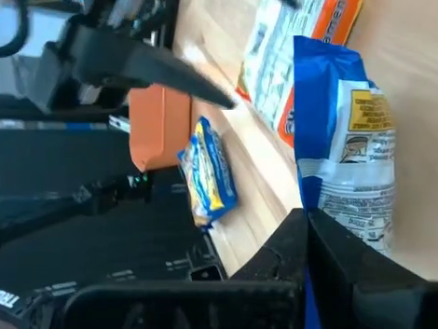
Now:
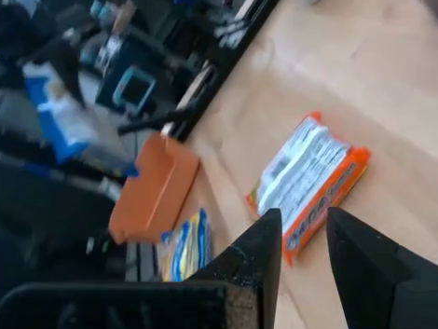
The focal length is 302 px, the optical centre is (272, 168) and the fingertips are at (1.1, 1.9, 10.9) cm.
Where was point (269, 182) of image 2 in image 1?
[253, 61]
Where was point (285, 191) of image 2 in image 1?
[270, 67]
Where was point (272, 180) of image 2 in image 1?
[255, 57]
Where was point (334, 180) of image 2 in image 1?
[321, 31]
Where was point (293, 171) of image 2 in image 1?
[273, 38]
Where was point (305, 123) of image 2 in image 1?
out of view
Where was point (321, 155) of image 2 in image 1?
[299, 4]
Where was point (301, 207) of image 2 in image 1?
[289, 82]
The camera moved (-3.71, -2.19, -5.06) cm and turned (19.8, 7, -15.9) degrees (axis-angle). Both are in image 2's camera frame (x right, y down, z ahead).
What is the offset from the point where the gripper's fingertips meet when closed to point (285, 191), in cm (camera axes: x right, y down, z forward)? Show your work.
Match in image 1: (270, 67)
Lens distortion: small
Corrected for the turn = (270, 67) rotated by (-19.8, -7, 15.9) degrees = (247, 172)
Parallax in x = 247 - 285 = -38 px
Pixels from centre = 247 - 272 = -25 px
Depth = (focal length × move right - pixels from centre × move ahead) / parallax = (302 × (-3.71) - (-25) × (-5.06)) / (-38) = (-1120.42 - 126.5) / (-38) = -1246.92 / (-38) = 32.8 cm
Right of the camera = (x - centre x) × depth / focal length = (285 - 272) × 32.8 / 302 = 1.4 cm
Down from the camera = (y - centre y) × depth / focal length = (191 - 168) × 32.8 / 302 = 2.5 cm
Offset = (right, down, depth) - fingertips = (1.4, 2.5, 32.8) - (1.1, 1.9, 10.9) = (0.3, 0.6, 21.9) cm
Between the fingers? no
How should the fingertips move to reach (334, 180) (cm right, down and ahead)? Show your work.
Match in image 1: (321, 31)
Lens distortion: small
Corrected for the turn = (321, 31) rotated by (-19.8, -7, 15.9) degrees = (300, 155)
Parallax in x = 300 - 334 = -34 px
Pixels from centre = 300 - 272 = 28 px
Depth = (focal length × move right - pixels from centre × move ahead) / parallax = (302 × (-3.71) - 28 × (-5.06)) / (-34) = (-1120.42 - (-141.68)) / (-34) = -978.74 / (-34) = 28.8 cm
Right of the camera = (x - centre x) × depth / focal length = (334 - 272) × 28.8 / 302 = 5.9 cm
Down from the camera = (y - centre y) × depth / focal length = (180 - 168) × 28.8 / 302 = 1.1 cm
Offset = (right, down, depth) - fingertips = (5.9, 1.1, 28.8) - (1.1, 1.9, 10.9) = (4.8, -0.8, 17.9) cm
Between the fingers? no
